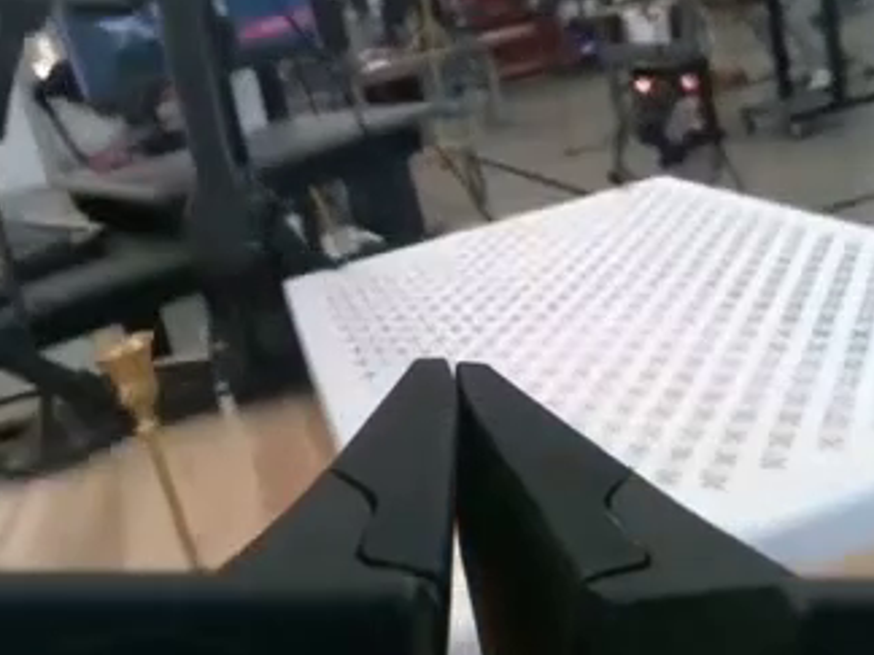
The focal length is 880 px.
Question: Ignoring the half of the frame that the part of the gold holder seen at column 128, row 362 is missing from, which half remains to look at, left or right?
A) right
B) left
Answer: B) left

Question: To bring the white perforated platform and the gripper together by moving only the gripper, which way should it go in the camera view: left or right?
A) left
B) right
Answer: B) right

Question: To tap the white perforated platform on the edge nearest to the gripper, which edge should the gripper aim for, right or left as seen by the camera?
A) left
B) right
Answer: A) left

